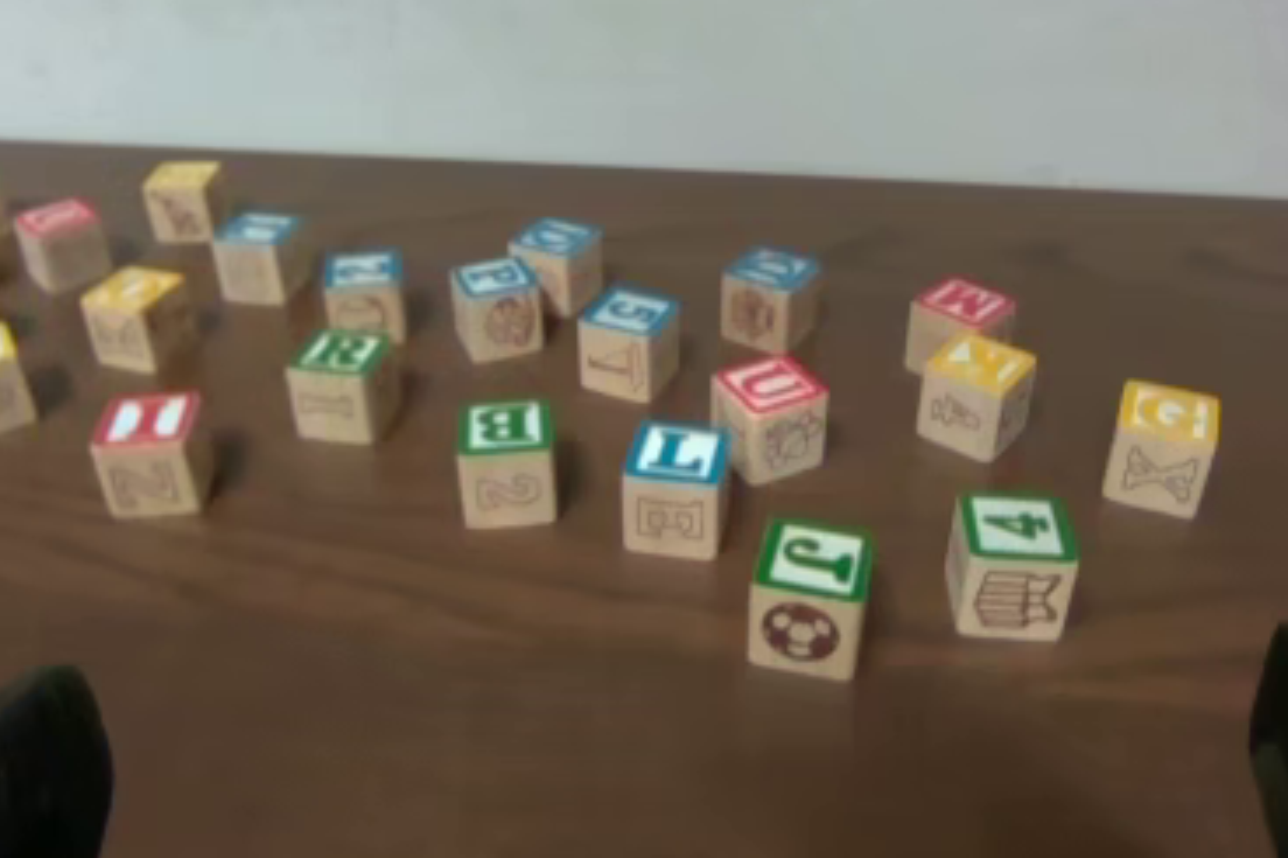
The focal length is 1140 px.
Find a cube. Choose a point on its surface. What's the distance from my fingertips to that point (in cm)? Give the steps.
Where the fingertips would meet: pixel (647, 755), depth ≈ 9.5 cm
Cube: pixel (813, 565), depth ≈ 31.2 cm
Forward = object depth - fingertip depth = 31.2 - 9.5 = 21.7 cm
Right of the fingertips ≈ 4.5 cm
Down from the fingertips ≈ 2.8 cm
Total distance = sqrt(forward^2 + right^2 + down^2) = sqrt(21.7^2 + 4.5^2 + 2.8^2) = 22.3 cm
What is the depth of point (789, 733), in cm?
30.2
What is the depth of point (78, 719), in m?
0.09
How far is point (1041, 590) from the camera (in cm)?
31.8
